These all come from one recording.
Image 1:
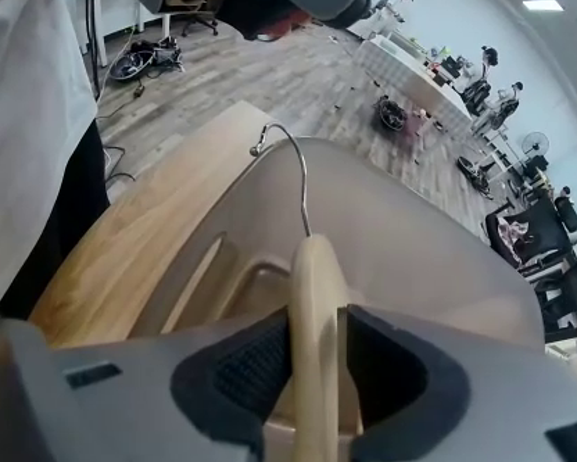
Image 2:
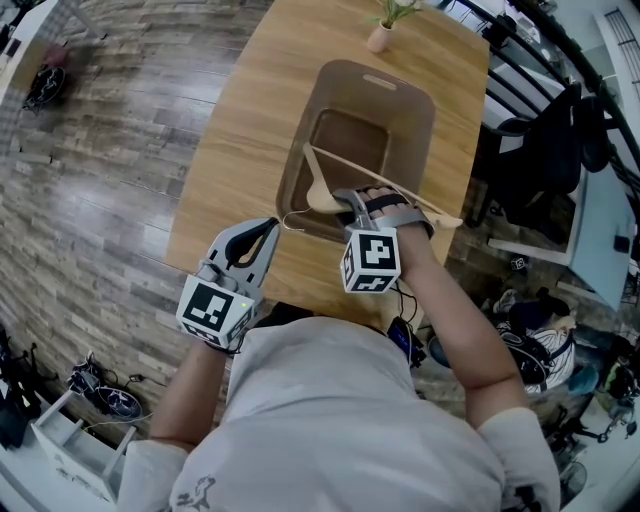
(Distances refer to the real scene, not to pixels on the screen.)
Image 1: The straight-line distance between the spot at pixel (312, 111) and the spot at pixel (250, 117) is 5 feet.
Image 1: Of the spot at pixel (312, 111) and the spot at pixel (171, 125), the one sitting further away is the spot at pixel (312, 111).
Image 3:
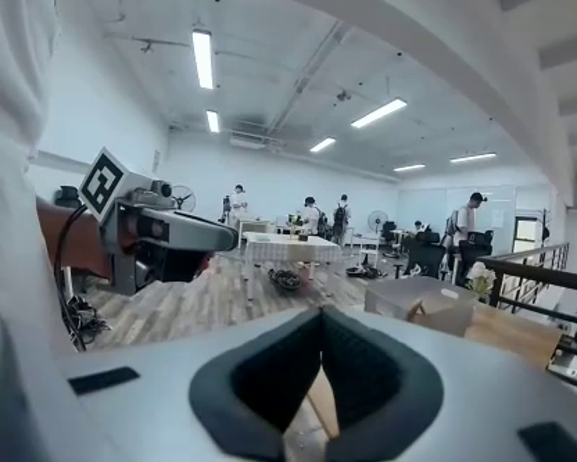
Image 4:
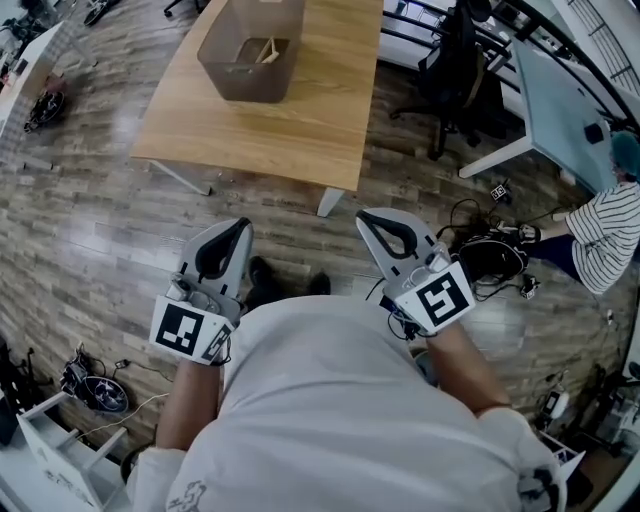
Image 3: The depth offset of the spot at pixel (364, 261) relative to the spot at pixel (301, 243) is 6 feet.
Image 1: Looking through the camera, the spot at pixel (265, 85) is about 6 feet away.
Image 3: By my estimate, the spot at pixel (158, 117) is 14 feet from the camera.
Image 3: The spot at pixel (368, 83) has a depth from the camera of 10 feet.
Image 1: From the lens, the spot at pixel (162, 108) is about 4 feet away.
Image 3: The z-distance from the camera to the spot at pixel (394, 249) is 19 feet.
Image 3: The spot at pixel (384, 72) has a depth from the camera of 9 feet.
